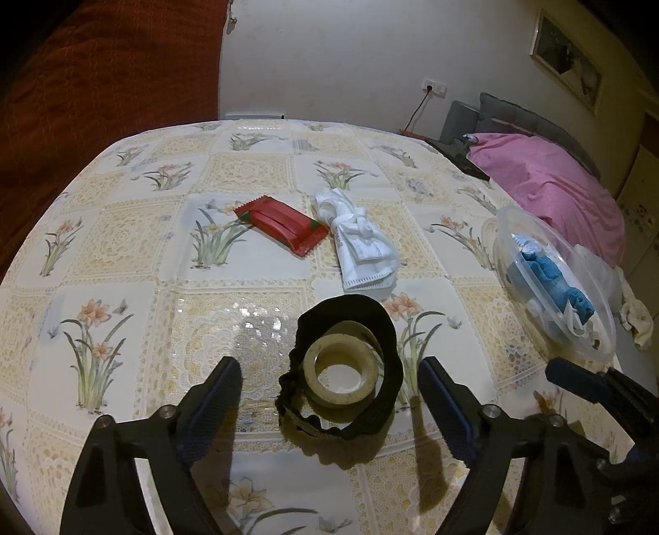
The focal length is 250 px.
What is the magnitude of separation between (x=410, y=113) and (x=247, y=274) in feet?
5.929

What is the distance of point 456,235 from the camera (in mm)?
238

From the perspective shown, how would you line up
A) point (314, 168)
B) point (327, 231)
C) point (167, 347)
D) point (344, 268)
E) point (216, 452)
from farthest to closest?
point (314, 168) > point (327, 231) > point (344, 268) > point (167, 347) > point (216, 452)

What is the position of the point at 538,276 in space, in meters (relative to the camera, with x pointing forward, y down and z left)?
(0.177, -0.012, -0.191)

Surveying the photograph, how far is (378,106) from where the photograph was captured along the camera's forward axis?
53.06 inches

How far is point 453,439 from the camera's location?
7.1cm

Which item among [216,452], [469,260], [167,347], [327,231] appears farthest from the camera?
[469,260]

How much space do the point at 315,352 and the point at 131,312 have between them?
0.119 meters

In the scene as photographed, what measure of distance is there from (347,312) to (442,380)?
0.200 feet

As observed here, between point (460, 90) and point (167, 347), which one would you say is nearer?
point (167, 347)

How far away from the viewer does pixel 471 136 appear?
1.195m

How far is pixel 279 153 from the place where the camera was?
0.280m

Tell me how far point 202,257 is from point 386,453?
0.166 meters

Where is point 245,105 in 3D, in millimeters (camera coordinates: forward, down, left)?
(1296, -1229, 574)

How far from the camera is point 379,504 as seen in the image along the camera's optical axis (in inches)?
3.46

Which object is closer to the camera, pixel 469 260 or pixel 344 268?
pixel 344 268

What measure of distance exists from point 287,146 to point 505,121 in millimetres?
1724

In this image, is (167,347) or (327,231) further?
(327,231)

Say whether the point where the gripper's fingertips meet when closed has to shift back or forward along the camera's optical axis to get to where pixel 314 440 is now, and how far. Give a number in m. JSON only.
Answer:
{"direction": "back", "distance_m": 0.025}

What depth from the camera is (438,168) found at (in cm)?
36.5

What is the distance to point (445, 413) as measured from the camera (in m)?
0.080

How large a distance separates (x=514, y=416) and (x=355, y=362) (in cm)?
12.2

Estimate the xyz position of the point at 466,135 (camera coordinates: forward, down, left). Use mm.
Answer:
(1229, -984, -861)

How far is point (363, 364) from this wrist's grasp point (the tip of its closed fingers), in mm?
18

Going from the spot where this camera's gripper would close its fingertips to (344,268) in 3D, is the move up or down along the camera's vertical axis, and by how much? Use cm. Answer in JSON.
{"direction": "up", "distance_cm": 4.9}

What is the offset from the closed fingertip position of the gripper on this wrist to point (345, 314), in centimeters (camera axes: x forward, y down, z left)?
(0.1, -2.2, -0.7)

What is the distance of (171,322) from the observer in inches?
4.99
